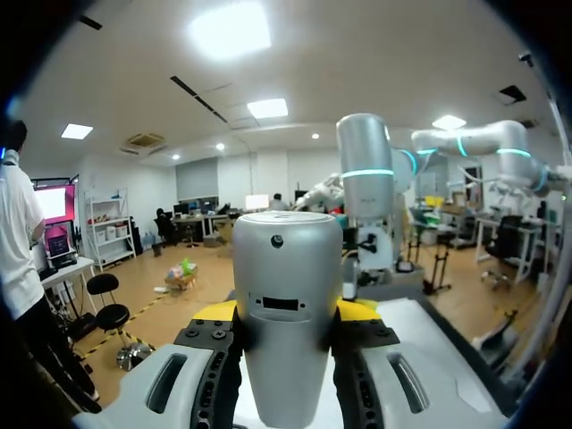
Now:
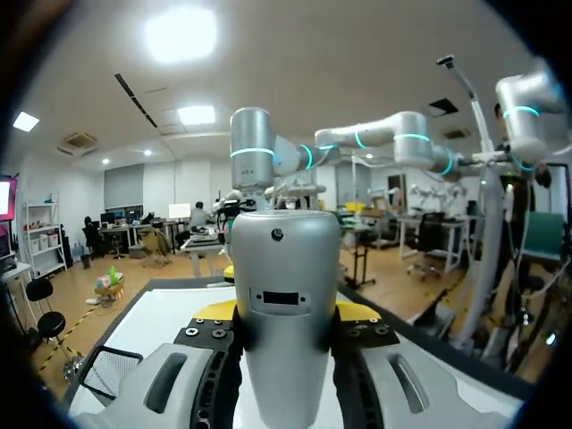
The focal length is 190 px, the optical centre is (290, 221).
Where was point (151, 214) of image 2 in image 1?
[227, 205]
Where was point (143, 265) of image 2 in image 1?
[218, 255]
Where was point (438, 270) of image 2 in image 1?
[510, 279]
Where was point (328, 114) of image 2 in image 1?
[403, 103]
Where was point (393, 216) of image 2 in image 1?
[471, 214]
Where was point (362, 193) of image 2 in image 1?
[441, 186]
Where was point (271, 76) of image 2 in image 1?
[340, 65]
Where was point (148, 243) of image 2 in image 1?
[224, 233]
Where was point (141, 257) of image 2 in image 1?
[216, 246]
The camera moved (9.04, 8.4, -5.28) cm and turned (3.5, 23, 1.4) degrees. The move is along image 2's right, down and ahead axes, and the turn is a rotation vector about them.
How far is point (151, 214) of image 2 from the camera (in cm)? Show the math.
Same point in image 1: (227, 205)
Lens distortion: too large to triangulate
Depth by eye ≈ 387.0 cm
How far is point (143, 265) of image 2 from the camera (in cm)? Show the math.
Same point in image 1: (218, 255)
Lens distortion: too large to triangulate
Depth by eye ≈ 284.1 cm
